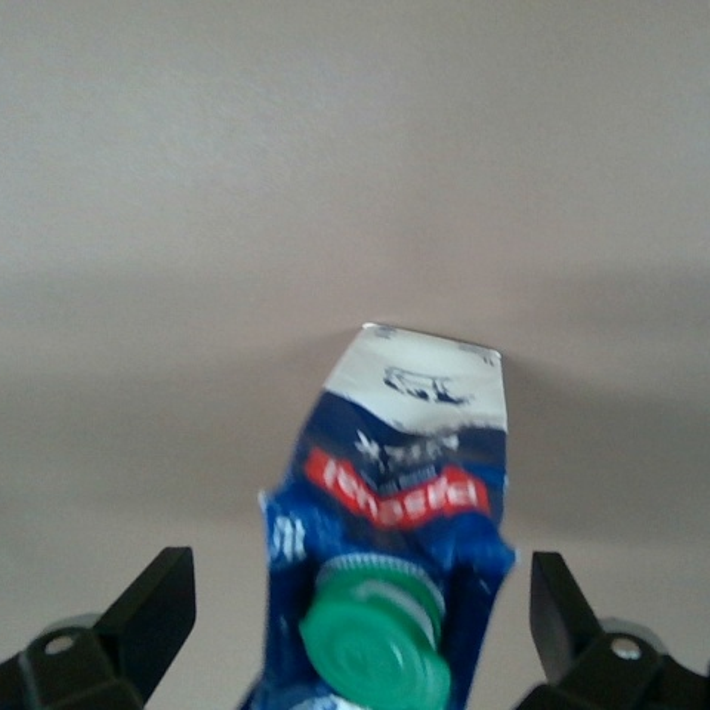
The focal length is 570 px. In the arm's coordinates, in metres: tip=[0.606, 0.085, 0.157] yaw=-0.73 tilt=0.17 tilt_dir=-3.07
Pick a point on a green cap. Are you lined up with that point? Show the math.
Green cap: at (373, 651)
Where the gripper would land: (368, 565)
Gap right in the image ≈ 0.009 m
Gap up in the image ≈ 0.011 m, ignoring height (the point only appears below the landing spot because of the viewpoint)
Image right, in the arm's axes = (cos(yaw), sin(yaw)) = (cos(-0.73), sin(-0.73)) = (0.745, -0.667)
Image up, in the arm's axes = (-sin(yaw), cos(yaw)) = (0.667, 0.745)
Move = gap right × image right + gap up × image up = 0.009 × (0.745, -0.667) + 0.011 × (0.667, 0.745) = (0.014, 0.002) m
New position = tip + move = (0.606, 0.085) + (0.014, 0.002) = (0.620, 0.087) m
Distance to move = √(0.014² + 0.002²) = 0.014 m
Lined up (within 0.02 m)? 0.014 < 0.02, so yes
